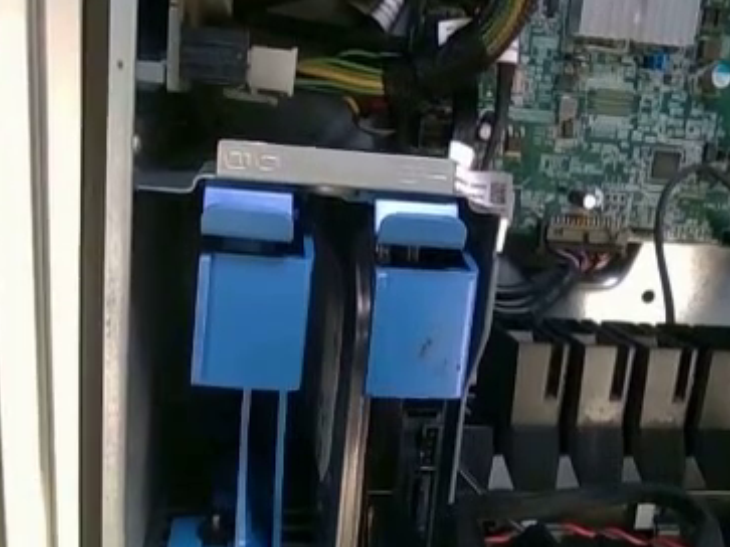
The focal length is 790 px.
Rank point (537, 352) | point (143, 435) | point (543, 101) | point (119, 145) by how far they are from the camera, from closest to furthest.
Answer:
point (119, 145) < point (143, 435) < point (537, 352) < point (543, 101)

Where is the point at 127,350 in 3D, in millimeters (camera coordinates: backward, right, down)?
(-134, -40, 13)

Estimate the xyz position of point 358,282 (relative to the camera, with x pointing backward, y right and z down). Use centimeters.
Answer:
(-16.1, -0.1, 0.2)

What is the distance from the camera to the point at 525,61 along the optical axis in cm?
28.7

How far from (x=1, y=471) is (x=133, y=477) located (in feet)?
0.667

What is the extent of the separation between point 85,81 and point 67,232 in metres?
0.189

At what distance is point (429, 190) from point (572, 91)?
16.3cm

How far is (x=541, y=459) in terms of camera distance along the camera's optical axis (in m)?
0.232

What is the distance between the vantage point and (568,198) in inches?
11.74

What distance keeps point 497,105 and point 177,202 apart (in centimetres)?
12.3

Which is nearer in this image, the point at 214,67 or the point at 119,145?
the point at 119,145

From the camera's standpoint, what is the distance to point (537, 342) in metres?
0.231

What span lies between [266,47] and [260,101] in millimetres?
22

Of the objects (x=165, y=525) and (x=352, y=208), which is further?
(x=165, y=525)

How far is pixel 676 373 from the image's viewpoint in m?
0.240

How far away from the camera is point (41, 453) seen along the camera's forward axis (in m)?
0.321

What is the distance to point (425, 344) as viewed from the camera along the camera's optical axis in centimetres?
15.6

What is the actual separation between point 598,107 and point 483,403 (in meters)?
0.122

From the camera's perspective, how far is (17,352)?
309 mm

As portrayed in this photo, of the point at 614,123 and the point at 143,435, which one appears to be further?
the point at 614,123

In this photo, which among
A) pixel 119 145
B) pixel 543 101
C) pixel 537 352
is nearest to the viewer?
pixel 119 145

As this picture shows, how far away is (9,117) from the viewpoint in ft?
0.945

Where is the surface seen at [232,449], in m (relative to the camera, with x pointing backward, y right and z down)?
(-0.196, -0.033, 0.044)
